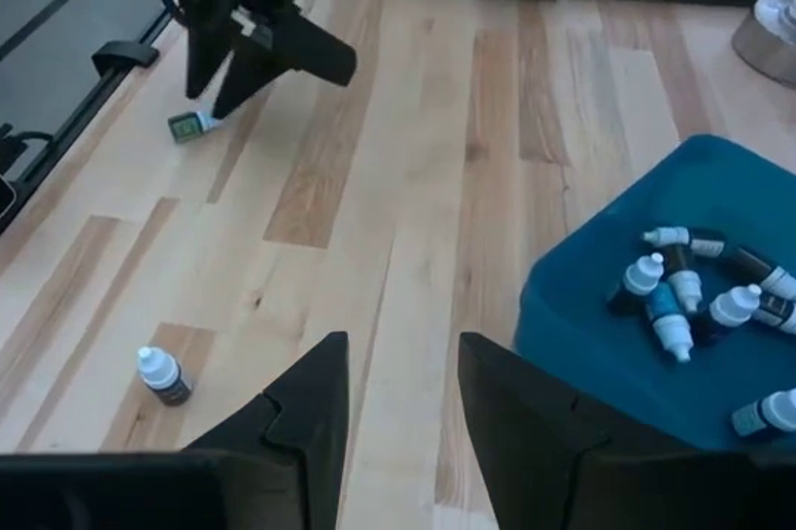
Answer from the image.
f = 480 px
[request] If one sentence says the tiny white-capped bottle near x=734, y=304 is not left of centre and another says the tiny white-capped bottle near x=734, y=304 is not right of centre, which sentence is wrong, the first or the second?
[reply] The second.
[request] If this photo were rotated 180 degrees, which side of the small bottle near x=158, y=367 would the tiny white-capped bottle near x=734, y=304 be on: right or left?
[reply] Left.
[request] Which half of the photo, right or left, would you crop off to get rid of the small bottle near x=158, y=367?
[reply] Left.
